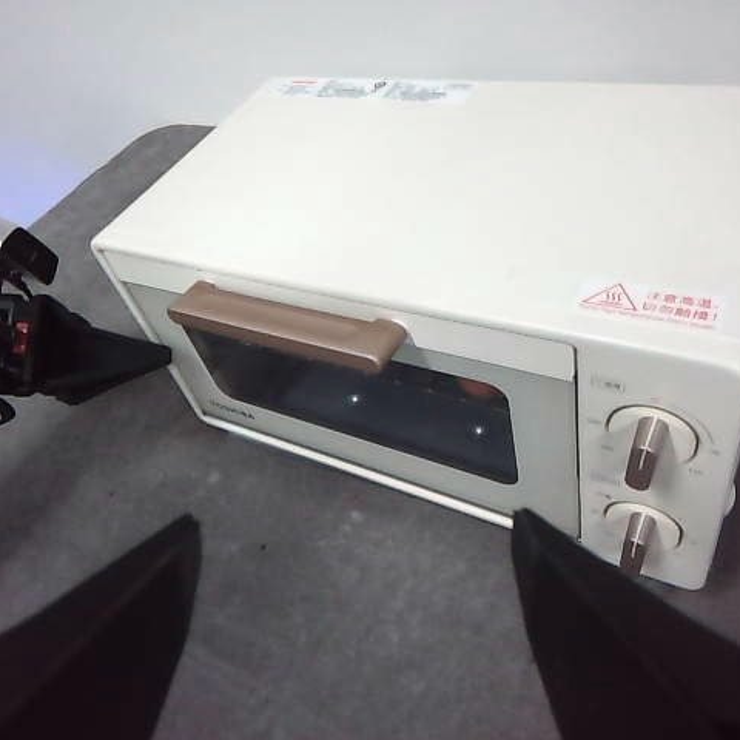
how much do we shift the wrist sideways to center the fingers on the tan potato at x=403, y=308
I can't spot any tan potato.
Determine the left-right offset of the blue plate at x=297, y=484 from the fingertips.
I can't spot any blue plate.
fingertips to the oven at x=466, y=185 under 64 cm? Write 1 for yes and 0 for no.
1
